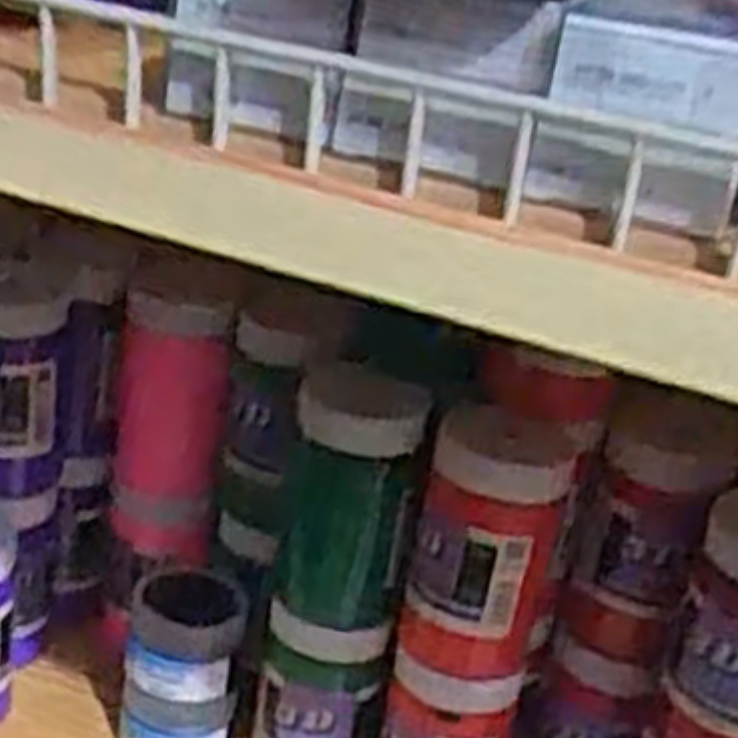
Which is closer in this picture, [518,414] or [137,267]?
[518,414]

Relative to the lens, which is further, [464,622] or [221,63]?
[464,622]

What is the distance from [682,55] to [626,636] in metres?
0.38

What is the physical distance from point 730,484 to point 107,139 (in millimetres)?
332

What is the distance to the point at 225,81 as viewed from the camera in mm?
429

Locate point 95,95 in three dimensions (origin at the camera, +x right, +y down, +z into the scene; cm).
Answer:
(-8.6, -8.6, 45.8)

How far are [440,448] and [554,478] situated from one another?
2.03 inches

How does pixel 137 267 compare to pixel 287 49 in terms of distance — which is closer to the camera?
pixel 287 49

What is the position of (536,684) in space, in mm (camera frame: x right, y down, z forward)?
(81, 152, 705)

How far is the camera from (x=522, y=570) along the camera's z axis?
2.134ft

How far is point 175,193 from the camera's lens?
43.9cm

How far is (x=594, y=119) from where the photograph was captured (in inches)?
15.39

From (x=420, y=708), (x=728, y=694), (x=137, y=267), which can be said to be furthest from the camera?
(x=137, y=267)

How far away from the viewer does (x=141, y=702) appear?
741 mm

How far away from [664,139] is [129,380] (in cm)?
45.5

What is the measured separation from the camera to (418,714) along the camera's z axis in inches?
27.13

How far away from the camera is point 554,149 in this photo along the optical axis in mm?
398

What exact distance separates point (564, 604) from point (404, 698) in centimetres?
8.8

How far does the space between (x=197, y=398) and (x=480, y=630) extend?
0.664ft

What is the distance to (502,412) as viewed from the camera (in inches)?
26.52

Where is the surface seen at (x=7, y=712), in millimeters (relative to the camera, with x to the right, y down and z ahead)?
(-195, 186, 765)

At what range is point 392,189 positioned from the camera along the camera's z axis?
0.42 m

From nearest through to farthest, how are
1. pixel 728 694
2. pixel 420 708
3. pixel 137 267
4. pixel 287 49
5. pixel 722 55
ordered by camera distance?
1. pixel 722 55
2. pixel 287 49
3. pixel 728 694
4. pixel 420 708
5. pixel 137 267
